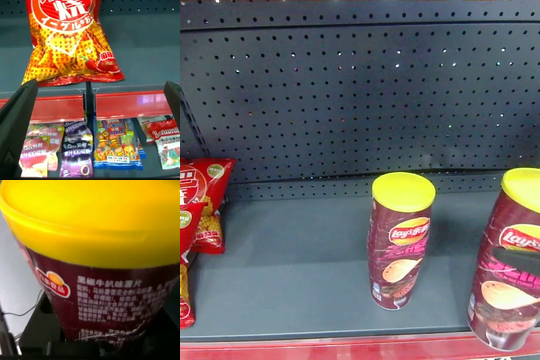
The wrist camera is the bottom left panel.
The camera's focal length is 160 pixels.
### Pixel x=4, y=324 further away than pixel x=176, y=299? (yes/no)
Yes

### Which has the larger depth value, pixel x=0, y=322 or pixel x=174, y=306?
Pixel x=0, y=322

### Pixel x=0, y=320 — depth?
~43.4 cm

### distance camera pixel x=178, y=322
~26.8 cm

